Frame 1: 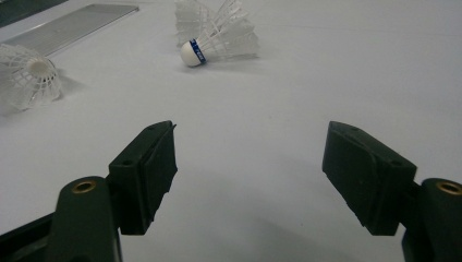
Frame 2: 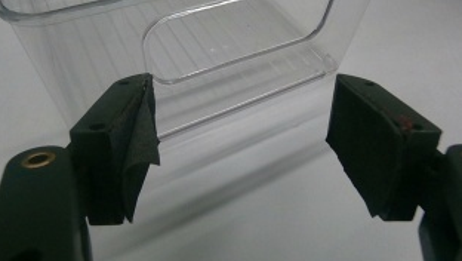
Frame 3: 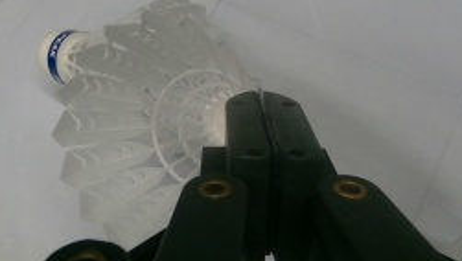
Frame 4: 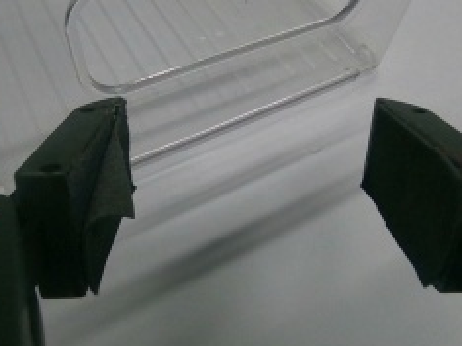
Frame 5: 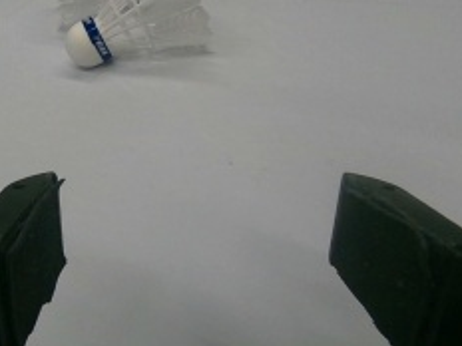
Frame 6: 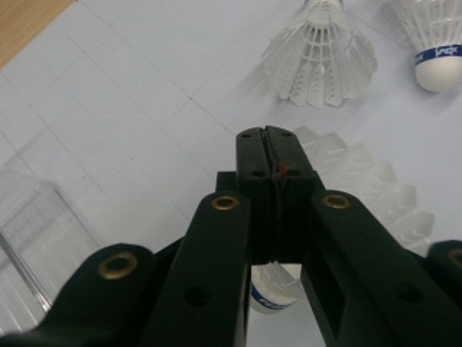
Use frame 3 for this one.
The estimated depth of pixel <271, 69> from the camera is 18.4 cm.
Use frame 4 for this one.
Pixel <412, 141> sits 9.0 cm from the camera.
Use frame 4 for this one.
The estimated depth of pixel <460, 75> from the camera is 18.1 cm.
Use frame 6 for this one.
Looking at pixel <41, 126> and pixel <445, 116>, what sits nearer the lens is pixel <445, 116>.
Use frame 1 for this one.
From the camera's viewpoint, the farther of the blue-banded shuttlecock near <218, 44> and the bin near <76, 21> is the bin.
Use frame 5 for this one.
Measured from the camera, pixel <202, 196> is 17.2 cm away.
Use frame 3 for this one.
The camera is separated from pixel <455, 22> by 18.0 cm.
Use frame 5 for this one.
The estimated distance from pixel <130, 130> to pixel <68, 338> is 10.6 cm.
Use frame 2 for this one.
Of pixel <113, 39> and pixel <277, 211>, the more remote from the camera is pixel <277, 211>.
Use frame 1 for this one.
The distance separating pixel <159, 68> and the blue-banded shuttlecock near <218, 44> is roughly 7.6 cm.
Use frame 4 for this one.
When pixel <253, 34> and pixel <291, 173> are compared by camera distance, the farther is pixel <253, 34>.
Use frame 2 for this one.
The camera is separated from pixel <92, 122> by 7.7 cm.
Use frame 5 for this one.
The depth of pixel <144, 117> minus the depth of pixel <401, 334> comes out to 12.9 cm.
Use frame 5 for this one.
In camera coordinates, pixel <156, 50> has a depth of 26.1 cm.
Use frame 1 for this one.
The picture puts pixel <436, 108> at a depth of 17.1 cm.
